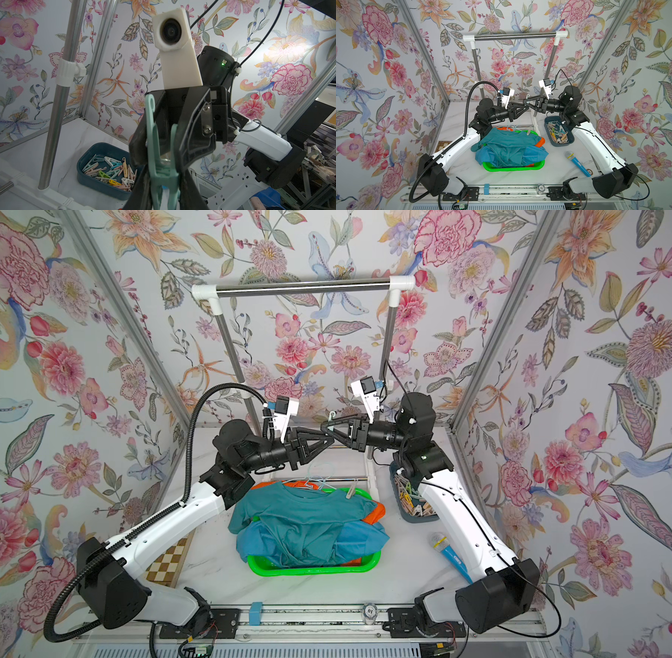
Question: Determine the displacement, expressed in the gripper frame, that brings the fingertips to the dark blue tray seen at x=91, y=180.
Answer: Left: 25.4 centimetres, down: 31.2 centimetres, forward: 18.2 centimetres.

